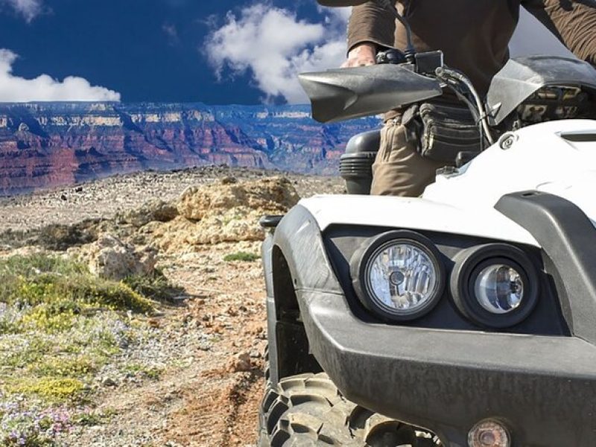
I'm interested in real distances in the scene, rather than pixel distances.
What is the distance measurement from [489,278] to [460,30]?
194 centimetres

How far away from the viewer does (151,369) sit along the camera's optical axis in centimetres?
588

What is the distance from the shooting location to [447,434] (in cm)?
161

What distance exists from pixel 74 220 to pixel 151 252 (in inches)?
558

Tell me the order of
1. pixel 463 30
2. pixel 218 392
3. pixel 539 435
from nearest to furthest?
pixel 539 435, pixel 463 30, pixel 218 392

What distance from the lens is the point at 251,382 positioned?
17.5 feet

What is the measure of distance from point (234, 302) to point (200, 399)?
446cm

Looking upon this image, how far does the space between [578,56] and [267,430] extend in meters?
1.93

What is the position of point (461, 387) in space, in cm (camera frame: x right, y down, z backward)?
(35, 35, -155)

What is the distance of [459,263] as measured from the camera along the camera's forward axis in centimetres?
176

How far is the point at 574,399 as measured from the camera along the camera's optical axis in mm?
1521

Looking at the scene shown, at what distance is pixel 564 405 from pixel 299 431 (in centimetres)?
73

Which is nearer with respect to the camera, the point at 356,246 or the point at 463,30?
the point at 356,246

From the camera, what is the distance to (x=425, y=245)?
1762mm

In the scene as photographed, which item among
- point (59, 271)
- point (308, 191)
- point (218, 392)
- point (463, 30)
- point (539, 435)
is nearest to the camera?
point (539, 435)

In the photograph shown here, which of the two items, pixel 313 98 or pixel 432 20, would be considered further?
pixel 432 20

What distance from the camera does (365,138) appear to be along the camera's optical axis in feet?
12.4

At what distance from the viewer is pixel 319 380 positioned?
2.22 metres

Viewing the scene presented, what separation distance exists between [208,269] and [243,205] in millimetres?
4104

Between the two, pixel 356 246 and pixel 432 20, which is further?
pixel 432 20

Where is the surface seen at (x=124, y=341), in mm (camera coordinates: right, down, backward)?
(-1569, 1070, -6664)

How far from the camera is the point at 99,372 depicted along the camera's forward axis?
5.69m

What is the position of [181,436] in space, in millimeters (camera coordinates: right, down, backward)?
(-676, 1232, -4262)
